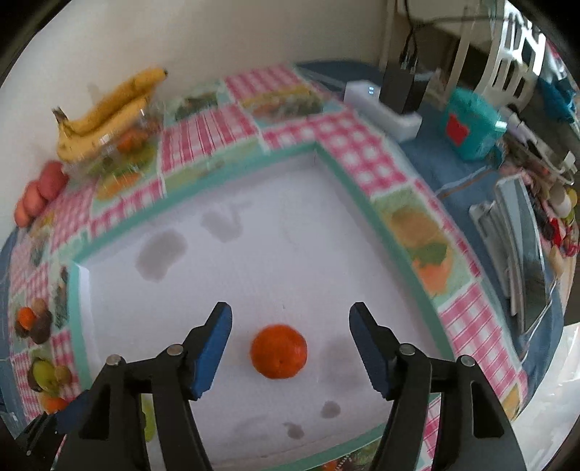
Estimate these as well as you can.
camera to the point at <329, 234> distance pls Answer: 7.0 inches
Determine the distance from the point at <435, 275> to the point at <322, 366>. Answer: 4.8 inches
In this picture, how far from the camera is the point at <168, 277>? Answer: 6.7 inches
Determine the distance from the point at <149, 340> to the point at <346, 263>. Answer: 6.9 inches
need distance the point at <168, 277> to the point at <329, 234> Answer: 5.5 inches
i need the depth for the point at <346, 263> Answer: 6.6 inches
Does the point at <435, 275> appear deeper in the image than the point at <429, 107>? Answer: nope
